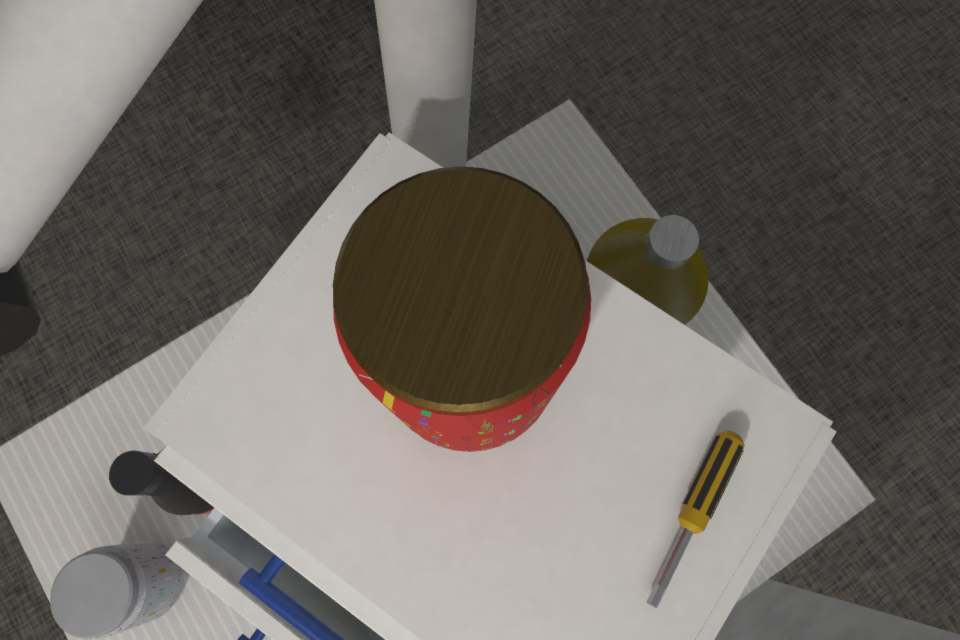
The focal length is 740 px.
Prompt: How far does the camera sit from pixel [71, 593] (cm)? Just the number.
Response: 60.2

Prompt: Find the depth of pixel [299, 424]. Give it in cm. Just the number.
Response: 37.5

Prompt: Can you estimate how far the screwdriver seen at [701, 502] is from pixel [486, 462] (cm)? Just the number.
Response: 10.5

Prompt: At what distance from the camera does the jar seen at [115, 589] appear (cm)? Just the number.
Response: 60.2

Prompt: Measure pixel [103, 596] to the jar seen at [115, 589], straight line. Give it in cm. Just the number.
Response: 1.1

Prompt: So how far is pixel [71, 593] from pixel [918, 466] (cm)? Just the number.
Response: 137.0

